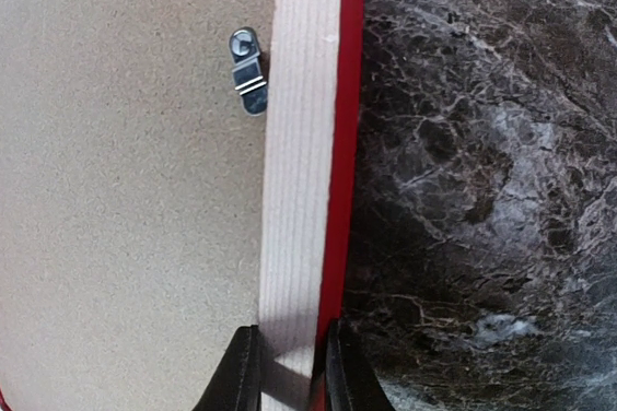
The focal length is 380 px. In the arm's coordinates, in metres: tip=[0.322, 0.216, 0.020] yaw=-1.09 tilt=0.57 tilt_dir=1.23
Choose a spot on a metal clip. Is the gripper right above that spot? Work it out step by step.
Metal clip: pixel (249, 82)
Where the gripper would land: (293, 341)
Error right in the image ≈ -0.013 m
Error up in the image ≈ 0.070 m
Image right, in the arm's axes = (cos(yaw), sin(yaw)) = (cos(-1.09), sin(-1.09)) = (0.462, -0.887)
Image up, in the arm's axes = (-sin(yaw), cos(yaw)) = (0.887, 0.462)
Move = error right × image right + error up × image up = -0.013 × (0.462, -0.887) + 0.070 × (0.887, 0.462) = (0.056, 0.044) m
Goal = tip + move = (0.322, 0.216) + (0.056, 0.044) = (0.378, 0.260) m
Length of the move = √(0.056² + 0.044²) = 0.071 m
Lined up (within 0.02 m)? 0.071 ≥ 0.02, so no
